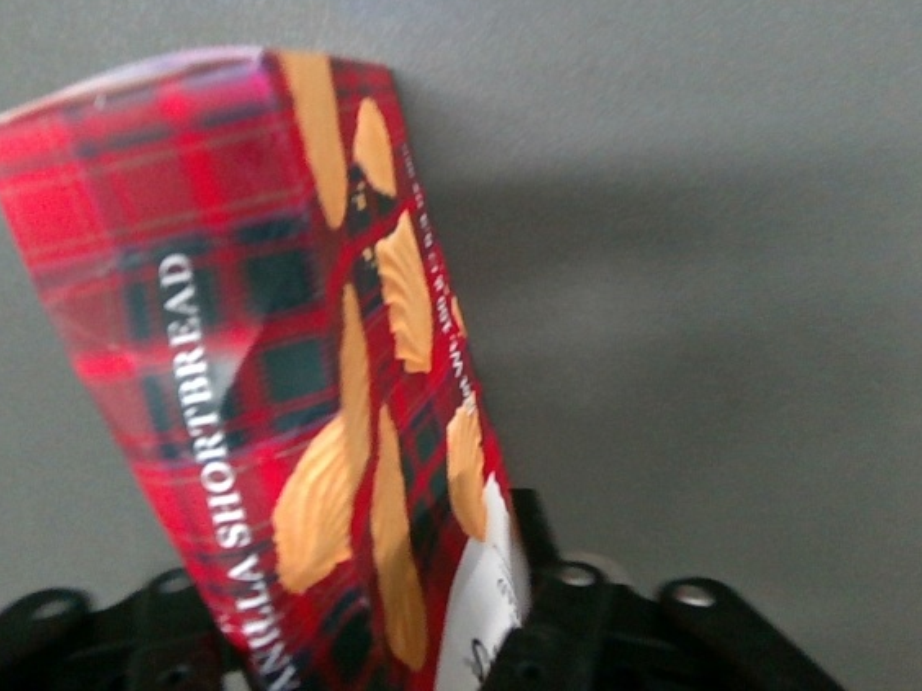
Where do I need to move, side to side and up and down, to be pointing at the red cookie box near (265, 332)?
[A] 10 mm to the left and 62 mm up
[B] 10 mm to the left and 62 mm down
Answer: [A]
